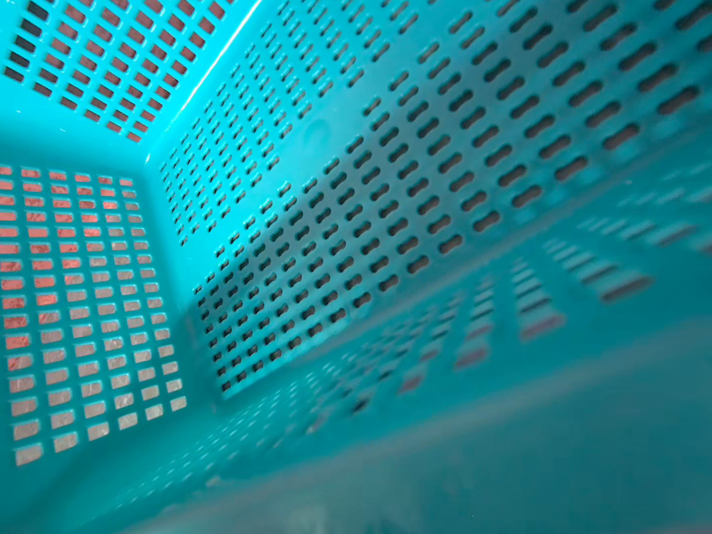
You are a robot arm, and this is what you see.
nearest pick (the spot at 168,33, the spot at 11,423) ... the spot at 11,423
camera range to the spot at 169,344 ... 7.9 inches
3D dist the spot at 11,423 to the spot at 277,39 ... 8.9 inches
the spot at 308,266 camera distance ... 6.9 inches
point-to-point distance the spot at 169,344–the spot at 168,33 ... 7.1 inches
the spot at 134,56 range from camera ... 8.0 inches
